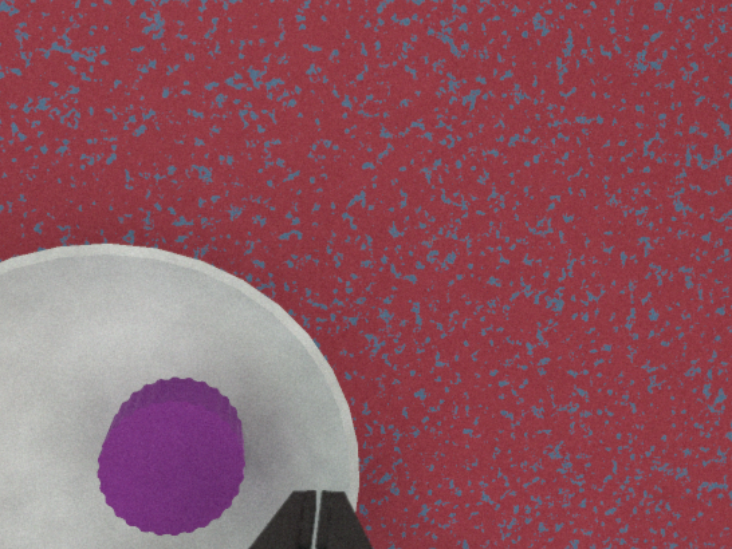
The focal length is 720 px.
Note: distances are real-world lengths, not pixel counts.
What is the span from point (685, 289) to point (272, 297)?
156 mm

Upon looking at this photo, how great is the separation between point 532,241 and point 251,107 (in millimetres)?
109

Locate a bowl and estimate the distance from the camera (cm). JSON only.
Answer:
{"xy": [58, 397], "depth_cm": 23.4}

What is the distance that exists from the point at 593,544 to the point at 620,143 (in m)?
0.16

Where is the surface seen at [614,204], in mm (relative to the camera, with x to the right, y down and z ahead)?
(90, -26, 264)

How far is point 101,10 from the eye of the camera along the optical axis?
8.67 inches

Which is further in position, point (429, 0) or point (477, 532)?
point (477, 532)

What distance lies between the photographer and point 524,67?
24.8 cm

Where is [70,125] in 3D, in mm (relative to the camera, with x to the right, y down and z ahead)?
(-92, -47, 224)

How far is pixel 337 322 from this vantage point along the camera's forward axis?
252mm

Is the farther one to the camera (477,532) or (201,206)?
(477,532)

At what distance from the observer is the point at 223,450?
22.4 cm

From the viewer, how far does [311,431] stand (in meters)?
0.24

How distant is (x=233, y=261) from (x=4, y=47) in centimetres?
9.5

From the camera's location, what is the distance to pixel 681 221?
0.886 feet

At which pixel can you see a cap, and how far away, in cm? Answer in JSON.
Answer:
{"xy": [172, 457], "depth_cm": 22.1}

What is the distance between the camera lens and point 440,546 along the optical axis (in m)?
0.28

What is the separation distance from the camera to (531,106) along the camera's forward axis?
0.25m
